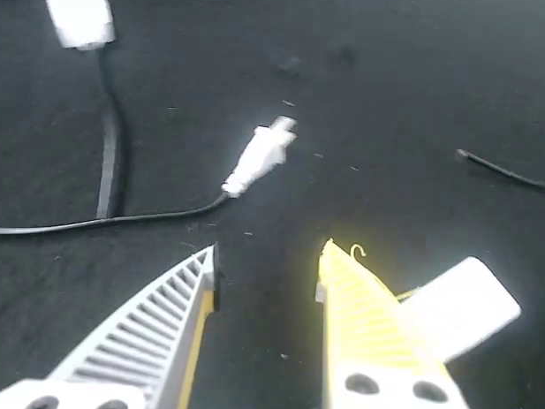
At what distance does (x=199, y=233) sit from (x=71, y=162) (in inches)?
3.34

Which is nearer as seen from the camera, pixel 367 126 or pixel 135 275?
pixel 135 275

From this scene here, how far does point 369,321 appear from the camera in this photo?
9.1 centimetres

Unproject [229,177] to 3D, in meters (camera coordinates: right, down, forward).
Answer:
(-0.025, -0.016, 0.231)

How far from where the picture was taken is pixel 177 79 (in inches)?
10.73

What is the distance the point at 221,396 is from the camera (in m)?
0.168

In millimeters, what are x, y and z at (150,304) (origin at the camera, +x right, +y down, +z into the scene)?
(-26, 21, 85)

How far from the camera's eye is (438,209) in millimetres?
238

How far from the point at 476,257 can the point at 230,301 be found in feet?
0.441

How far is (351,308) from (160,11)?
0.302m

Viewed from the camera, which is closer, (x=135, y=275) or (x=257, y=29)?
(x=135, y=275)

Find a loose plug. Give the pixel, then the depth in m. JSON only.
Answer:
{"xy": [262, 155], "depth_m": 0.221}

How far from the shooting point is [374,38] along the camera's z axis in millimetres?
330

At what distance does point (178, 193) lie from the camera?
0.722 feet

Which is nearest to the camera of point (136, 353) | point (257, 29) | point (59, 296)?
point (136, 353)

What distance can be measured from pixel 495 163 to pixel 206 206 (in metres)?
0.189

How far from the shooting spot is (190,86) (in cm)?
27.0

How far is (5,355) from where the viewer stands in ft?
0.538
